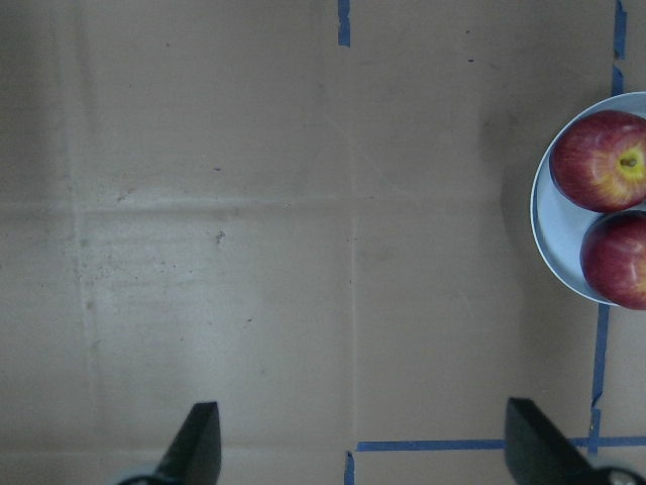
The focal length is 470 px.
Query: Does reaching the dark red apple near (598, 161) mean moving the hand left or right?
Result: Right
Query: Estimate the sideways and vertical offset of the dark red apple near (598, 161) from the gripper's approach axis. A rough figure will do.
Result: Right by 19 cm, up by 10 cm
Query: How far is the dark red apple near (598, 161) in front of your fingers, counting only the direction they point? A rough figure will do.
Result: Approximately 19 cm
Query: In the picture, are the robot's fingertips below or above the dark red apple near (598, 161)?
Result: Below
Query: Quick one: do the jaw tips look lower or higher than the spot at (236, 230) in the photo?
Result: Lower
